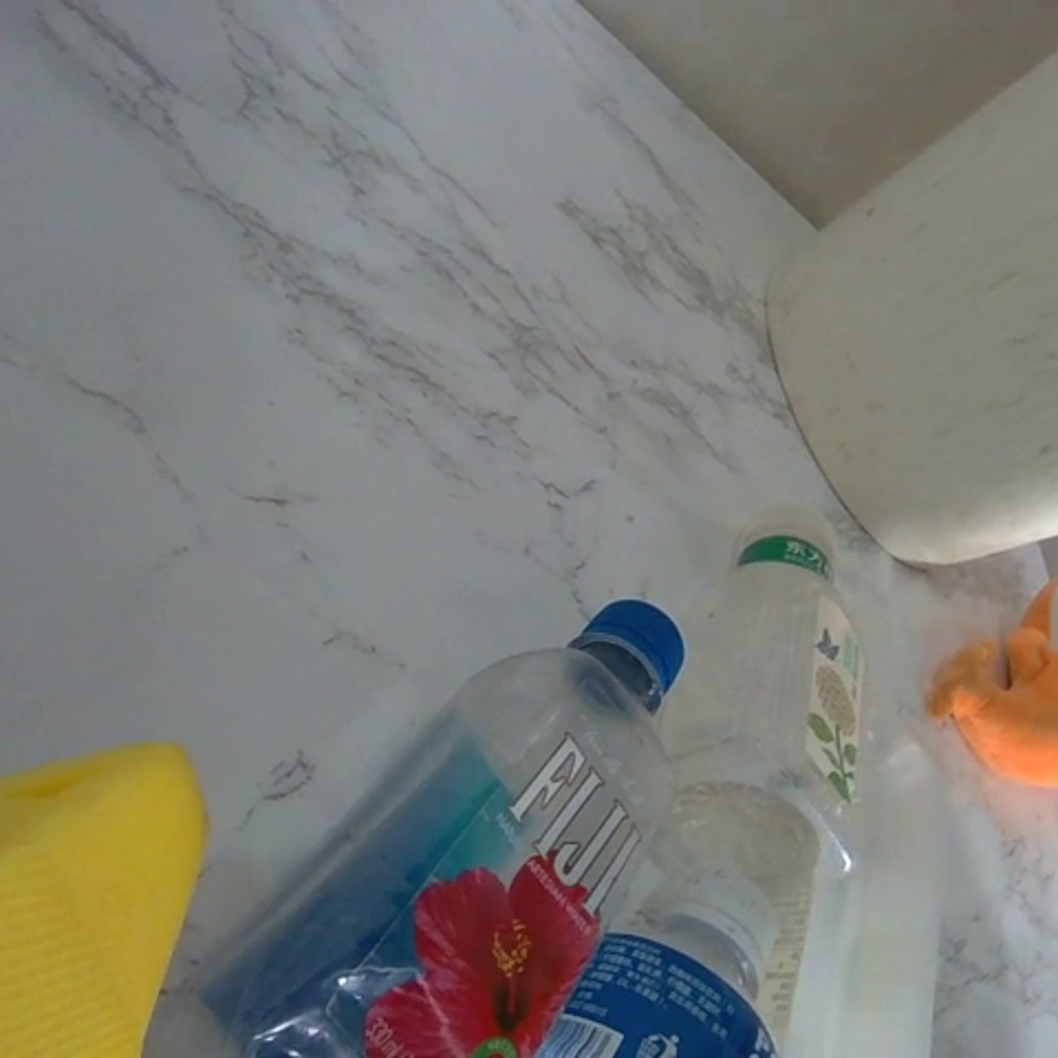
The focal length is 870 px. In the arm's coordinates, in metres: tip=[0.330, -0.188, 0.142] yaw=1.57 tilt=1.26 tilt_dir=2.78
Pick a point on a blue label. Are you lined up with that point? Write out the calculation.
Blue label: pixel (644, 1001)
Spot straight below the gripper: (158, 916)
Error right in the image ≈ 0.086 m
Error up in the image ≈ -0.012 m
Image right, in the arm's axes = (cos(yaw), sin(yaw)) = (cos(1.57), sin(1.57)) = (0.001, 1.000)
Image up, in the arm's axes = (-sin(yaw), cos(yaw)) = (-1.000, 0.001)
Move = error right × image right + error up × image up = 0.086 × (0.001, 1.000) + (-0.012) × (-1.000, 0.001) = (0.012, 0.086) m
New position = tip + move = (0.330, -0.188) + (0.012, 0.086) = (0.342, -0.102) m
Length of the move = √(0.012² + 0.086²) = 0.087 m
Lined up (within 0.02 m)? 0.087 ≥ 0.02, so no
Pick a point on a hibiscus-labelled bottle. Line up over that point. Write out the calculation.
Hibiscus-labelled bottle: pixel (435, 935)
Spot straight below the gripper: (158, 916)
Error right in the image ≈ 0.029 m
Error up in the image ≈ -0.005 m
Image right, in the arm's axes = (cos(yaw), sin(yaw)) = (cos(1.57), sin(1.57)) = (0.001, 1.000)
Image up, in the arm's axes = (-sin(yaw), cos(yaw)) = (-1.000, 0.001)
Move = error right × image right + error up × image up = 0.029 × (0.001, 1.000) + (-0.005) × (-1.000, 0.001) = (0.005, 0.029) m
New position = tip + move = (0.330, -0.188) + (0.005, 0.029) = (0.335, -0.159) m
Length of the move = √(0.005² + 0.029²) = 0.029 m
Lined up already (within 0.02 m)? 0.029 ≥ 0.02, so no
